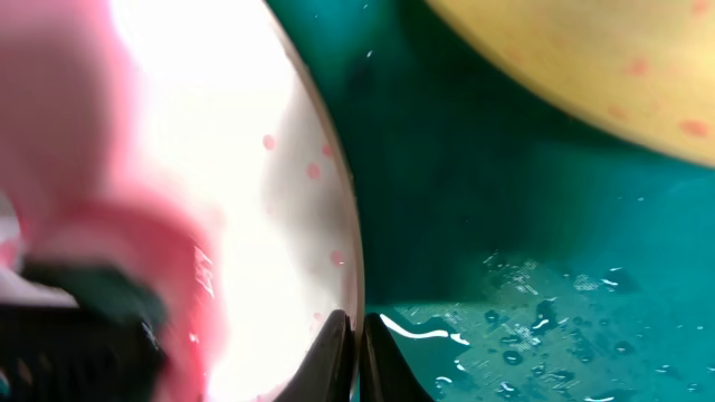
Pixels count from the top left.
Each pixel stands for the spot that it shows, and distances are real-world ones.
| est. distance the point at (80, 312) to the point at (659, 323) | 6.2 in |
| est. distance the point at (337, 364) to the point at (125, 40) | 3.9 in |
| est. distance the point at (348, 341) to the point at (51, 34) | 4.6 in |
